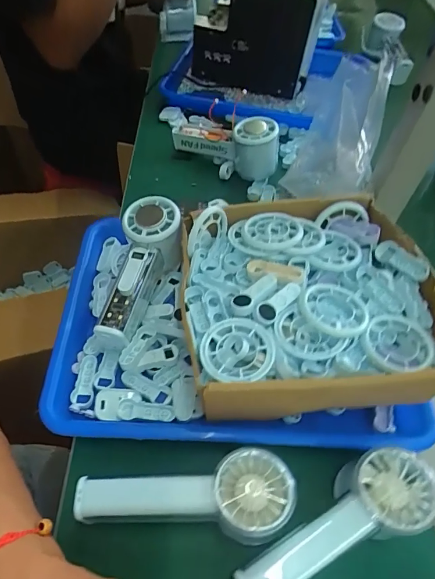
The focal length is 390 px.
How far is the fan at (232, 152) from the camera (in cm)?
54.3
